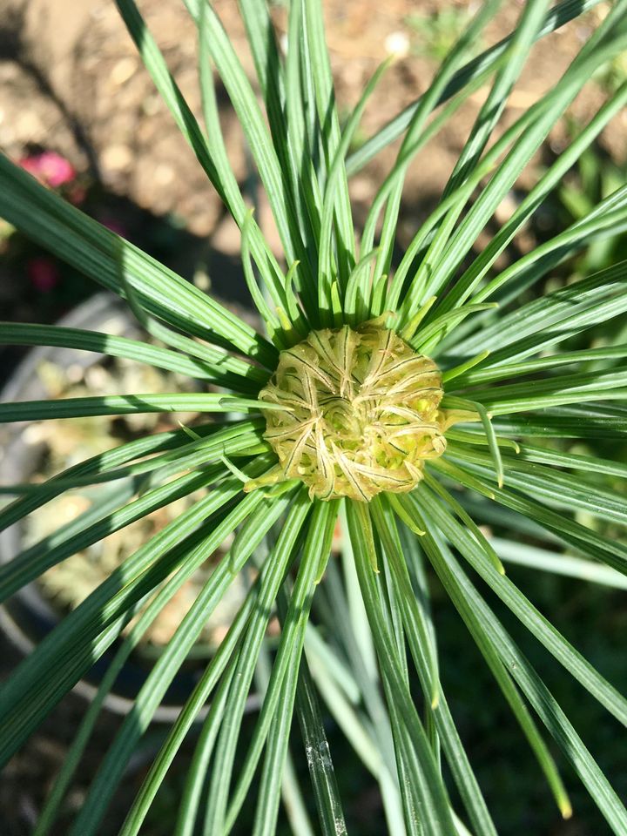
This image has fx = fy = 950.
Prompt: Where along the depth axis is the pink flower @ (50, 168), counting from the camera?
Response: Maybe 54.7 centimetres.

